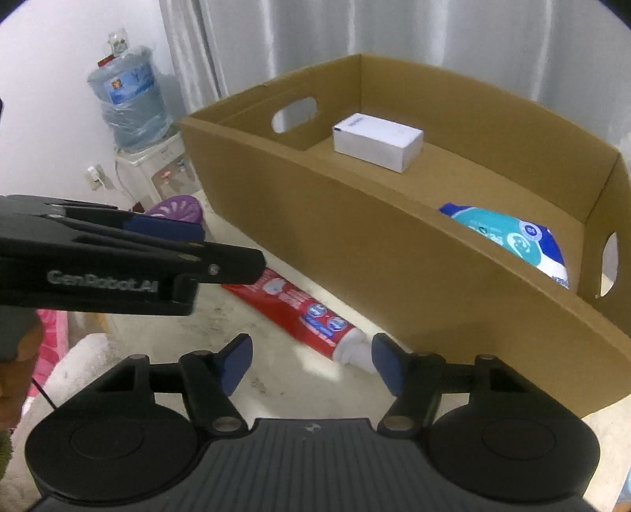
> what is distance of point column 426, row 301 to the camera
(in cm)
16.1 cm
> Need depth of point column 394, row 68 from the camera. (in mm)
320 mm
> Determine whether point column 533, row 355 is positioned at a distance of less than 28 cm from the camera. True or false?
true
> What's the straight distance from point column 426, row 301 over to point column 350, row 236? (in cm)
5.8 cm
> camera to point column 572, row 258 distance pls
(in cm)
23.9 cm
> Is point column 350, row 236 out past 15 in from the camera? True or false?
false
